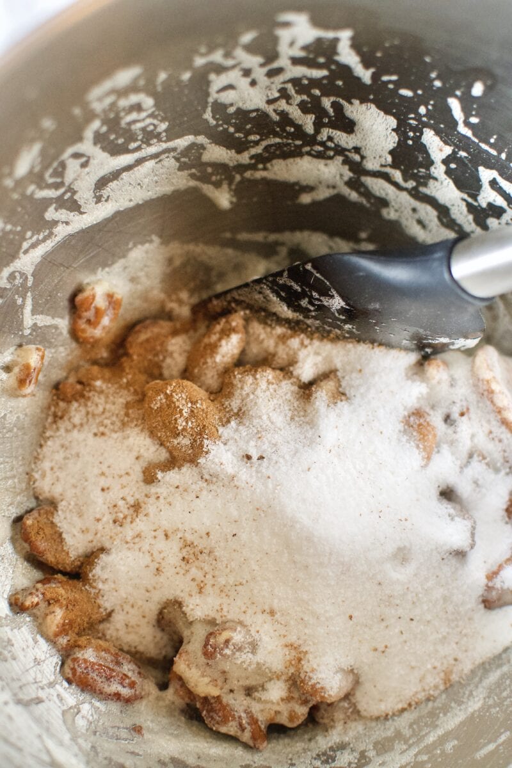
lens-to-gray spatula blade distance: 11.9 in
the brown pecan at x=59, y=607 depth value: 11.7 in
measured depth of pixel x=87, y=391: 12.7 in
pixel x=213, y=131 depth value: 11.7 in
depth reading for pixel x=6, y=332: 11.8 in
